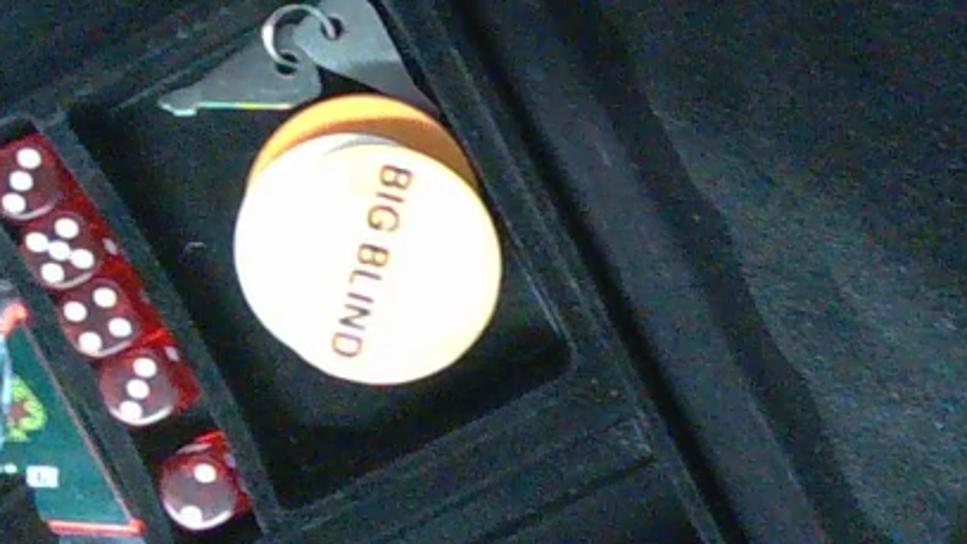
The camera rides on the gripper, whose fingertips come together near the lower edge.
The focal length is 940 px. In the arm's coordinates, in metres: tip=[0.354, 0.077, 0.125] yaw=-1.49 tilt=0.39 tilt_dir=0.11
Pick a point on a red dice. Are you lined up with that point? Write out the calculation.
Red dice: at (205, 495)
Where the gripper would land: (502, 331)
Error right in the picture ≈ -0.059 m
Error up in the picture ≈ -0.033 m
Picture right, in the arm's axes = (cos(yaw), sin(yaw)) = (cos(-1.49), sin(-1.49)) = (0.081, -0.997)
Picture up, in the arm's axes = (-sin(yaw), cos(yaw)) = (0.997, 0.081)
Move = error right * picture right + error up * picture up = -0.059 * (0.081, -0.997) + (-0.033) * (0.997, 0.081) = (-0.038, 0.056) m
New position = tip + move = (0.354, 0.077) + (-0.038, 0.056) = (0.316, 0.133) m
Length of the move = sqrt((-0.038)^2 + 0.056^2) = 0.068 m
Lined up (within 0.02 m)? 0.068 >= 0.02, so no
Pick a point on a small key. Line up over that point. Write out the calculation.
Small key: at (357, 53)
Where the gripper would land: (502, 331)
Error right in the picture ≈ -0.030 m
Error up in the picture ≈ 0.057 m
Picture right, in the arm's axes = (cos(yaw), sin(yaw)) = (cos(-1.49), sin(-1.49)) = (0.081, -0.997)
Picture up, in the arm's axes = (-sin(yaw), cos(yaw)) = (0.997, 0.081)
Move = error right * picture right + error up * picture up = -0.030 * (0.081, -0.997) + 0.057 * (0.997, 0.081) = (0.054, 0.035) m
New position = tip + move = (0.354, 0.077) + (0.054, 0.035) = (0.408, 0.112) m
Length of the move = sqrt(0.054^2 + 0.035^2) = 0.064 m
Lined up before moving (within 0.02 m)? 0.064 >= 0.02, so no
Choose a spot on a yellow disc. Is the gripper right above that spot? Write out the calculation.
Yellow disc: at (369, 257)
Where the gripper would land: (502, 331)
Error right in the picture ≈ -0.025 m
Error up in the picture ≈ 0.017 m
Picture right, in the arm's axes = (cos(yaw), sin(yaw)) = (cos(-1.49), sin(-1.49)) = (0.081, -0.997)
Picture up, in the arm's axes = (-sin(yaw), cos(yaw)) = (0.997, 0.081)
Move = error right * picture right + error up * picture up = -0.025 * (0.081, -0.997) + 0.017 * (0.997, 0.081) = (0.015, 0.026) m
New position = tip + move = (0.354, 0.077) + (0.015, 0.026) = (0.369, 0.103) m
Length of the move = sqrt(0.015^2 + 0.026^2) = 0.030 m
Lined up (within 0.02 m)? 0.030 >= 0.02, so no
